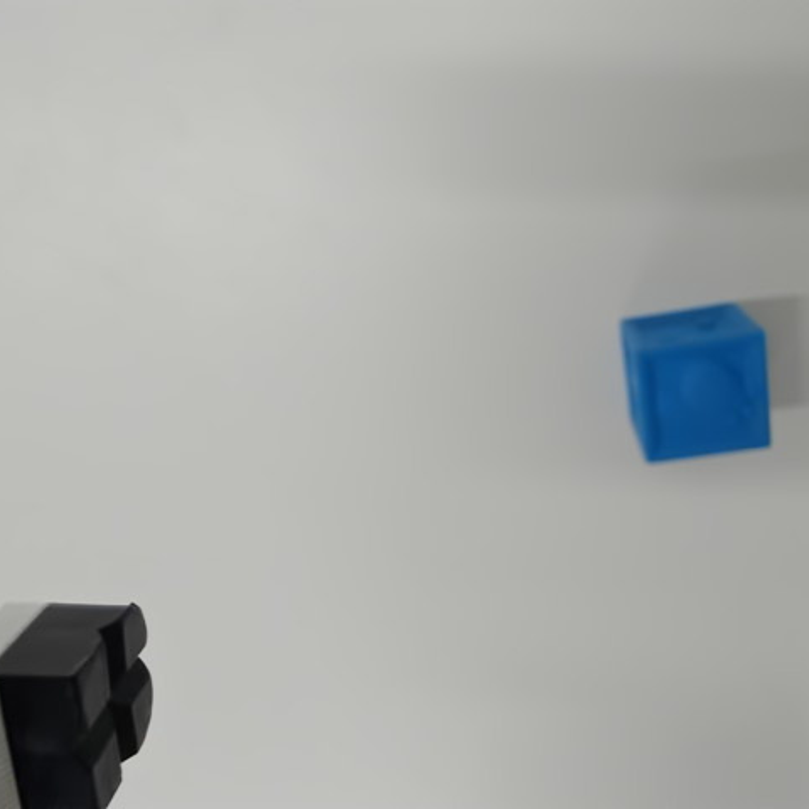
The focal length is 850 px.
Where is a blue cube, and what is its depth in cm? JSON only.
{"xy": [695, 361], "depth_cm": 36.2}
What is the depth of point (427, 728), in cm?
48.4
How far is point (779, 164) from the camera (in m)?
0.384
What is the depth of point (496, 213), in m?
0.393
